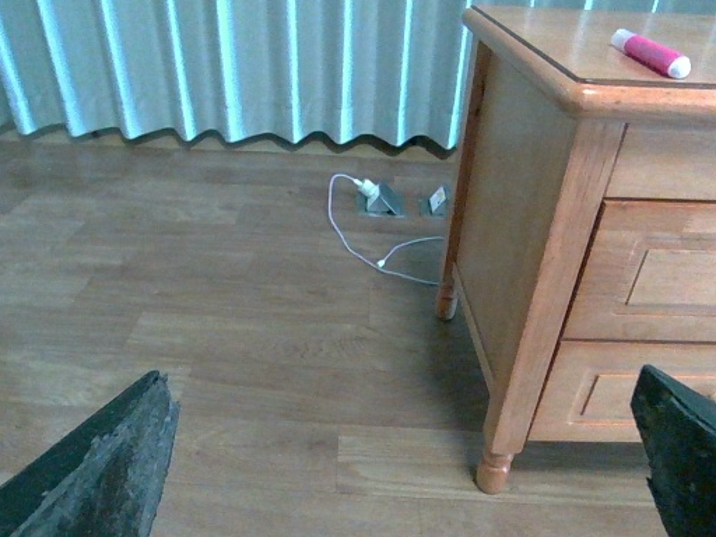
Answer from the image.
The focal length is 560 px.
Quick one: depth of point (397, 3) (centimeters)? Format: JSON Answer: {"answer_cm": 149.5}
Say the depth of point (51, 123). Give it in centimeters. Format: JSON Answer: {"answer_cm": 165.8}
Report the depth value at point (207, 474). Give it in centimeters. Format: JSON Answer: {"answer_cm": 71.6}
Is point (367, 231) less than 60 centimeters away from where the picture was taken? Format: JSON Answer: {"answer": false}
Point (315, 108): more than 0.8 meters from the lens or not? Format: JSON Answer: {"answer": true}
